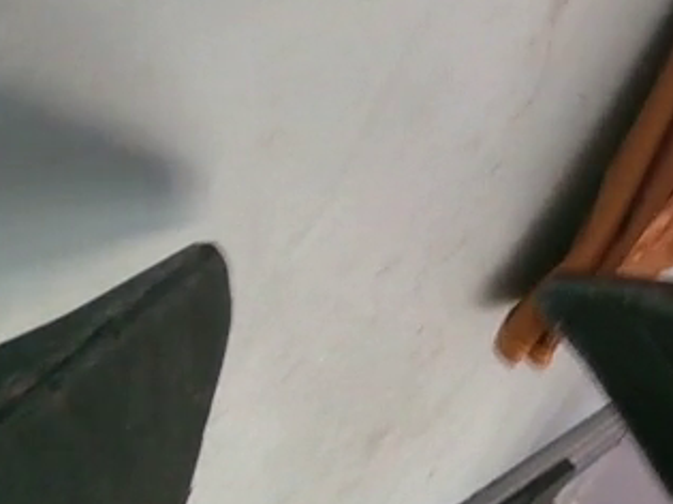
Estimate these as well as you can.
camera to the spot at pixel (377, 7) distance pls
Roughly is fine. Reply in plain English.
Roughly 159 mm from the viewpoint.
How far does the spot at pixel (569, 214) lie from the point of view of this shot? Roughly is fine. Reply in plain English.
I'd estimate 315 mm.
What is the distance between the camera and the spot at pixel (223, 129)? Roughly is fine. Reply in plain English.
Roughly 153 mm from the viewpoint.
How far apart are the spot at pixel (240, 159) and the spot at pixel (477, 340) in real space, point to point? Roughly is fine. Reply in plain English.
roughly 187 mm
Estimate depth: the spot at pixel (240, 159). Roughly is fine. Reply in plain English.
Depth: 162 mm.
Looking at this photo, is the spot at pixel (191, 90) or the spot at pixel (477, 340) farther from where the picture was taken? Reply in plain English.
the spot at pixel (477, 340)
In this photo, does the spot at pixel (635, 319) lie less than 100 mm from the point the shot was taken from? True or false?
false
